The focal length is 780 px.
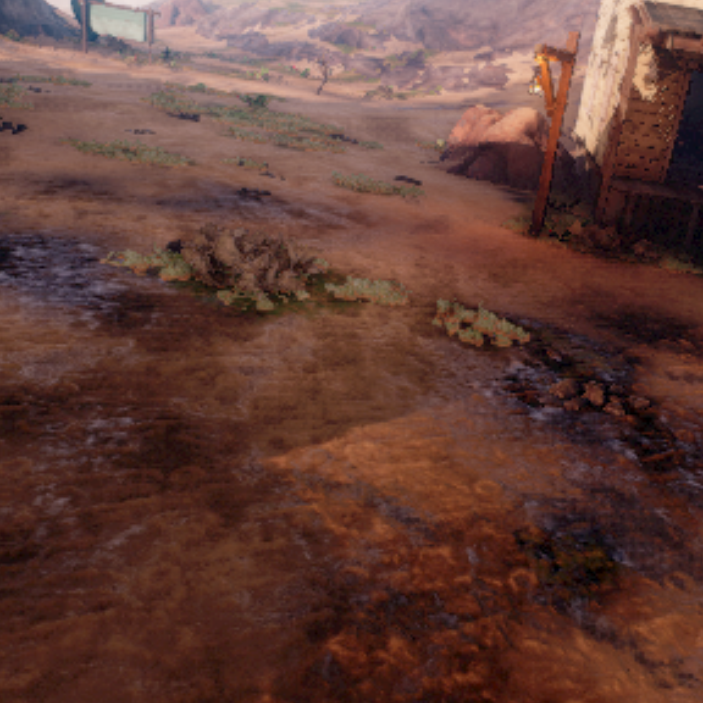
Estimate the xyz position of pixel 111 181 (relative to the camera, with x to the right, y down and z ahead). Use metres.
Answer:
(-3.57, -2.63, 12.74)

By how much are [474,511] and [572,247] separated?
28.5 feet

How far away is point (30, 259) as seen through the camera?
8.63m

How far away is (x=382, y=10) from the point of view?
53.2 metres

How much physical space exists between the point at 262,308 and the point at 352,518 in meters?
3.56

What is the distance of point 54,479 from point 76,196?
7.41m

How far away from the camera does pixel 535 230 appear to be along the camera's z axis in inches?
525

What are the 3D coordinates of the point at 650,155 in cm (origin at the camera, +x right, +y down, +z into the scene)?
(596, -392, 1468)

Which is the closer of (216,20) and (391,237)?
(391,237)

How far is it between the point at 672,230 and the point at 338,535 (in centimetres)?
1088

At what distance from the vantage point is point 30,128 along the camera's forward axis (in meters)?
16.1

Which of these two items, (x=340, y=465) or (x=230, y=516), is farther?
(x=340, y=465)

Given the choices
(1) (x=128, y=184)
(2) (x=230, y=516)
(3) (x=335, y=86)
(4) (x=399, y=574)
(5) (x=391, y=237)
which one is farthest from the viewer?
(3) (x=335, y=86)

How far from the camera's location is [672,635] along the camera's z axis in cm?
405

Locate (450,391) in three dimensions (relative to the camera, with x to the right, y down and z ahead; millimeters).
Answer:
(899, 344, 6789)

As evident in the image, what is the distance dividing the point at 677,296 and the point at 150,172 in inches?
354

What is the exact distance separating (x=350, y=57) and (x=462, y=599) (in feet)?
154

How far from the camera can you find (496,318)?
27.8ft

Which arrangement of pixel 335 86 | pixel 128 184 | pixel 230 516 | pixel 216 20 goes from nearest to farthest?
pixel 230 516 → pixel 128 184 → pixel 335 86 → pixel 216 20

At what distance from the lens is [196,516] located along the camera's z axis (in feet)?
15.7

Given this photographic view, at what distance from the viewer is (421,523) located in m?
4.87

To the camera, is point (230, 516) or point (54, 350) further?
point (54, 350)

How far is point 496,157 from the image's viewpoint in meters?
18.6
